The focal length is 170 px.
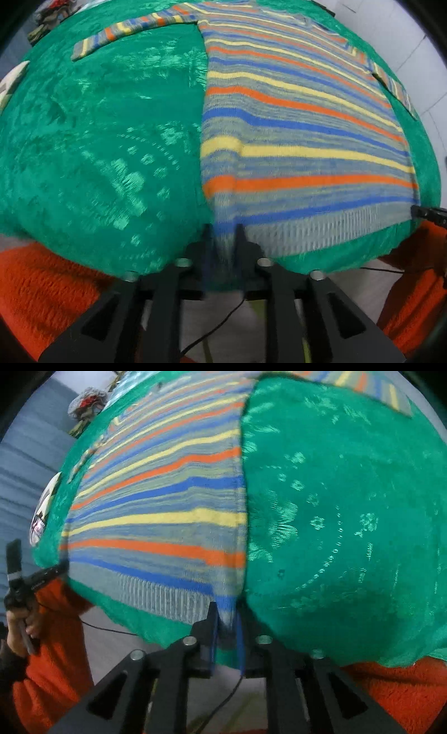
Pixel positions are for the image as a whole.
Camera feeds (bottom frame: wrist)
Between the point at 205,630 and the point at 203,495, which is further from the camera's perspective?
the point at 203,495

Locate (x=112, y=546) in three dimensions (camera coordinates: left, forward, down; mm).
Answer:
(116, 148, -13)

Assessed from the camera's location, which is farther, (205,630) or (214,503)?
(214,503)

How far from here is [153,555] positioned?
0.12 meters

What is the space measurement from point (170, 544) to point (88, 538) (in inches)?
6.18

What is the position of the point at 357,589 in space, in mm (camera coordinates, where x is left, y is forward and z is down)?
(-76, 75, 17)

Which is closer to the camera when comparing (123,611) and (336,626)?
(336,626)

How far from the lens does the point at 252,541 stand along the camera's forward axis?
102 millimetres

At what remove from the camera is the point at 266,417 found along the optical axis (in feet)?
0.37

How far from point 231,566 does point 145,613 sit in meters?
0.08

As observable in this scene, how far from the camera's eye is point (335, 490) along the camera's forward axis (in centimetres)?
8.7

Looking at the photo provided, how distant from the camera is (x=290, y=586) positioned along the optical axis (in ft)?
0.30

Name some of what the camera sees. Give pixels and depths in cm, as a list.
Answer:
- cloth [350, 510]: 8.2 cm

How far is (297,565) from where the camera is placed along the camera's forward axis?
0.298 ft

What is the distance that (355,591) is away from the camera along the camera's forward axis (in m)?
0.08

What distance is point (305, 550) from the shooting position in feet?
0.30

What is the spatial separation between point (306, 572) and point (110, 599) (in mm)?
172

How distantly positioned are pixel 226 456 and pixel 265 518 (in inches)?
2.45
